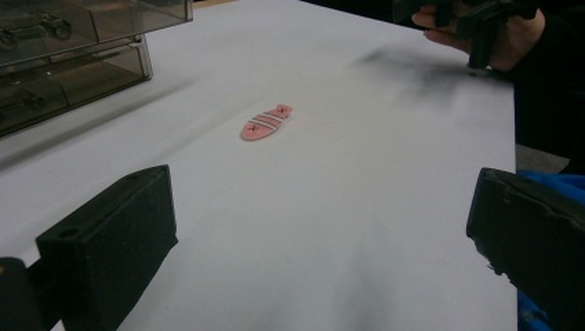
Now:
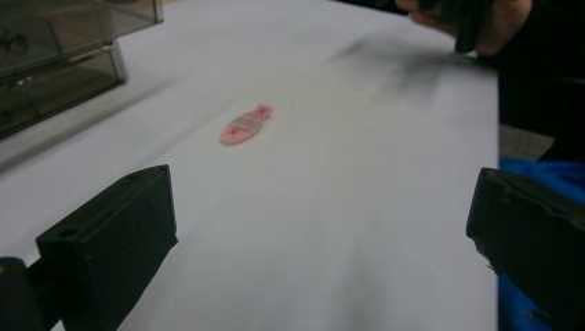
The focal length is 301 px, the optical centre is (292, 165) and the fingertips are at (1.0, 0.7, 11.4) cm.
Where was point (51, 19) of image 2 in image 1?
[92, 11]
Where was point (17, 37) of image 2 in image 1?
[63, 23]
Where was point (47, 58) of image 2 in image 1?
[84, 46]
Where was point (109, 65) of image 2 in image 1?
[136, 61]
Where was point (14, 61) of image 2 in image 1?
[57, 47]
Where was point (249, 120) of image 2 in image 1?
[269, 118]
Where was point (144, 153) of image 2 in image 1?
[165, 146]
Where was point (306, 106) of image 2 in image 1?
[326, 108]
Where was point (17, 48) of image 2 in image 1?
[62, 33]
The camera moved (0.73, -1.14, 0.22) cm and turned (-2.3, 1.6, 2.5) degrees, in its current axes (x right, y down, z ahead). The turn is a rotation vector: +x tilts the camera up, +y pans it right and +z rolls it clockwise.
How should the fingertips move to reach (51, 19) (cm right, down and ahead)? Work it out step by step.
In image 1: (92, 11)
Lens distortion: small
Without the rotation = (92, 11) rotated by (2.3, -1.6, -2.5) degrees = (68, 2)
Shift in x = 68 - 51 = 17 px
Pixels from centre = 68 - 292 = -224 px
Depth = (focal length * move right - pixels from centre * move ahead) / shift = (301 * 0.73 - (-224) * 0.22) / 17 = (219.73 - (-49.28)) / 17 = 269.01 / 17 = 15.8 cm
Right of the camera: about -12.8 cm
Down from the camera: about -7.8 cm
Offset = (right, down, depth) - fingertips = (-12.8, -7.8, 15.8) - (1.0, 0.7, 11.4) = (-13.8, -8.5, 4.4) cm
Is that point where the fingertips would close? no
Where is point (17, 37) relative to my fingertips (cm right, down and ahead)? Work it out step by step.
In image 1: (63, 23)
Lens distortion: small
Without the rotation = (63, 23) rotated by (2.3, -1.6, -2.5) degrees = (38, 15)
Shift in y = 15 - 37 = -22 px
Pixels from centre = 15 - 165 = -150 px
Depth = (focal length * move down - pixels from centre * move ahead) / shift = (301 * (-1.14) - (-150) * 0.22) / (-22) = (-343.14 - (-33)) / (-22) = -310.14 / (-22) = 14.1 cm
Right of the camera: about -13.0 cm
Down from the camera: about -6.1 cm
Offset = (right, down, depth) - fingertips = (-13.0, -6.1, 14.1) - (1.0, 0.7, 11.4) = (-14.0, -6.8, 2.7) cm
Is that point where the fingertips would close? no
